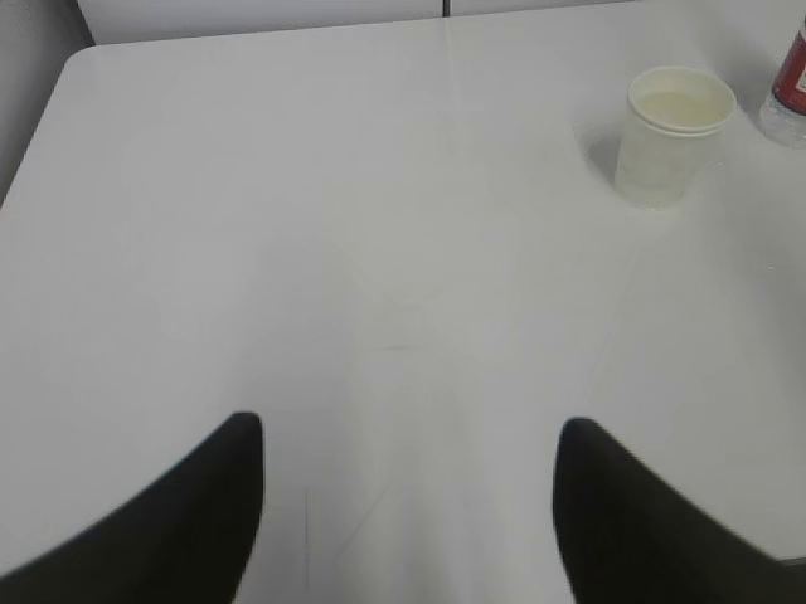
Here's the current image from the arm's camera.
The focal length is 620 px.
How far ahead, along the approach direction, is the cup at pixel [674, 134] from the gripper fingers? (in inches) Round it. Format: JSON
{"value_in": 13}
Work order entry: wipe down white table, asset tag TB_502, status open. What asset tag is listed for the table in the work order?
The asset tag listed for the table is TB_502.
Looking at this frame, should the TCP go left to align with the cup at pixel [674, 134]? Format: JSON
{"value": false}
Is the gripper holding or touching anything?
No, nothing
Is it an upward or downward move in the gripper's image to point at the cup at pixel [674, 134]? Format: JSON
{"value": "up"}
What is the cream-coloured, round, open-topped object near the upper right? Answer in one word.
Cup
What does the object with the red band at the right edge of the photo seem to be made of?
It seems to be made of clear plastic, with a red band around it.
